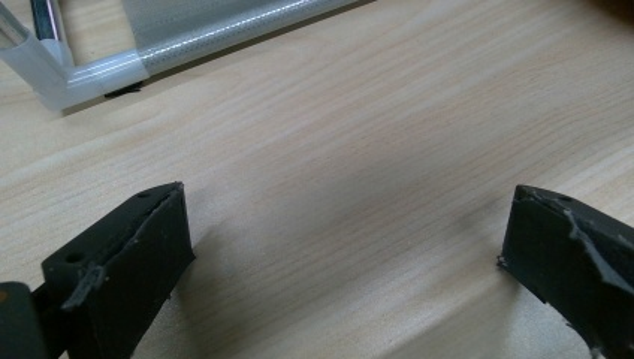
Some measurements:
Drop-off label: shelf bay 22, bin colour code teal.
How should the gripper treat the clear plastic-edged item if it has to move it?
Grip its edge gently, without squeezing hard

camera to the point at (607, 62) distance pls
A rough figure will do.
~0.13 metres

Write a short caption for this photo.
Open gripper above a wooden tabletop

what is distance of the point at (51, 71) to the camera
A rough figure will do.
~0.11 metres

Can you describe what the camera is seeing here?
Two black gripper fingers, looking worn and taped, reach in from the lower left and lower right over a pale wood-grain surface. Near the top left is part of an object with a clear, shiny plastic edge and a greyish mesh-like panel. The middle of the surface is bare.

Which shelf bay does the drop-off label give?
Bay 22

